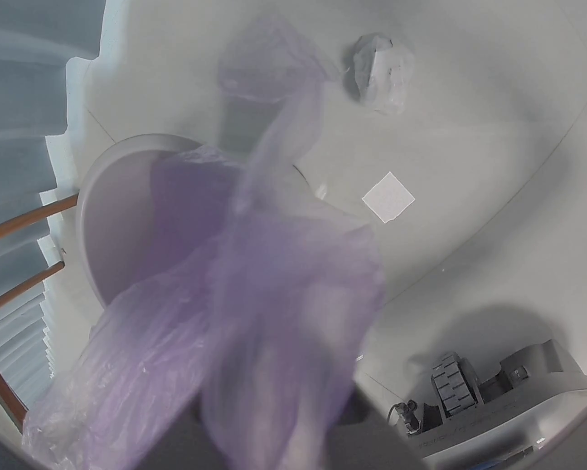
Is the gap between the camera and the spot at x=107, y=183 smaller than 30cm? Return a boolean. True
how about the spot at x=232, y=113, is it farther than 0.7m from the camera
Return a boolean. False
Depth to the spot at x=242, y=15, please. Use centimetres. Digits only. 26.3
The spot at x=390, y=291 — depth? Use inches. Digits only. 15.6
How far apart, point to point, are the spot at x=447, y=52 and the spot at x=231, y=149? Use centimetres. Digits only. 36.1
